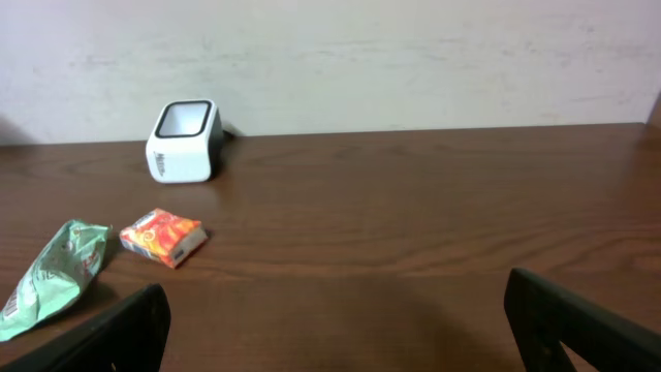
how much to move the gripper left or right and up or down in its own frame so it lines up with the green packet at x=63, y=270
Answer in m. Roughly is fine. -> left: 0.23; down: 0.12
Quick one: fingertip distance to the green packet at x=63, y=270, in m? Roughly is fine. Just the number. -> 0.31
